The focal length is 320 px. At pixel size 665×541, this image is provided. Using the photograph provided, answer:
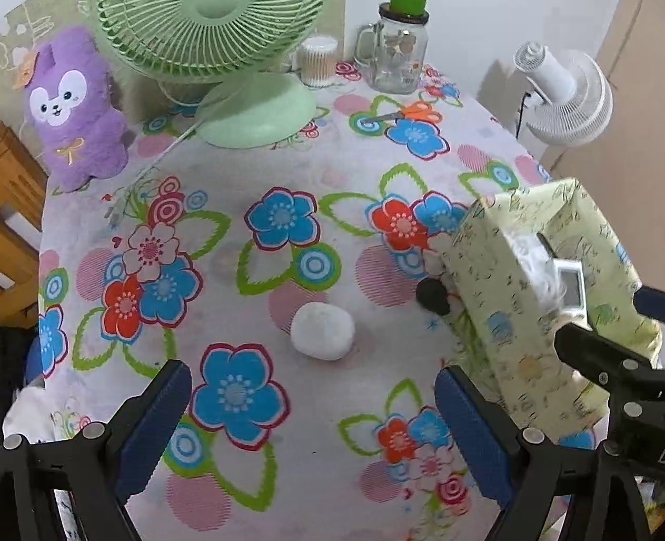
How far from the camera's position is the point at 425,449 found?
236mm

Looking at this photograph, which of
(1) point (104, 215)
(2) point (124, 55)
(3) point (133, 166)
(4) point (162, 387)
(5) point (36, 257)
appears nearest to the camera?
(4) point (162, 387)

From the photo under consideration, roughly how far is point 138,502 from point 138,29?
1.342 feet

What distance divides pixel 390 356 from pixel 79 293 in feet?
1.107

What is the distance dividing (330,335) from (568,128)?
747 mm

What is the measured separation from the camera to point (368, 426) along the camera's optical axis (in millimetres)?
245

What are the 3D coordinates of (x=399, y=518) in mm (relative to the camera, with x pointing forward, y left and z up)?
(207, -60, -205)

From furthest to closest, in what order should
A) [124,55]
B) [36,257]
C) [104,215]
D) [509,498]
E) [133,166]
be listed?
[36,257] → [133,166] → [104,215] → [124,55] → [509,498]

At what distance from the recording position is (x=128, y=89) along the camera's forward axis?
1.170ft

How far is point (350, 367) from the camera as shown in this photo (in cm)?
26.7

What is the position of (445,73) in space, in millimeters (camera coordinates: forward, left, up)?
(632, -276, 466)

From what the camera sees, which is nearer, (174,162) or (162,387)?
(162,387)

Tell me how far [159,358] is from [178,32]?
0.288m

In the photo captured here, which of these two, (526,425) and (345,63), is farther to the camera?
(345,63)

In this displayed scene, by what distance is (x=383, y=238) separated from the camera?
32.4 cm

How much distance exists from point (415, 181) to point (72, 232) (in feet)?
1.432

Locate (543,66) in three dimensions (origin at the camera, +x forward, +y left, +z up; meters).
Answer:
(0.481, -0.464, 0.437)

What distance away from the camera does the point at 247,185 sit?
351 mm

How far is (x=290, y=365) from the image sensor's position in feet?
0.870

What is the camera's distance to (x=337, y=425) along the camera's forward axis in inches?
9.61

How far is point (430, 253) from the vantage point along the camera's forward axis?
32.1 cm

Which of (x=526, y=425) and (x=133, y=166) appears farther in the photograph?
(x=133, y=166)

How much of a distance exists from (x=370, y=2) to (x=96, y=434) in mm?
628
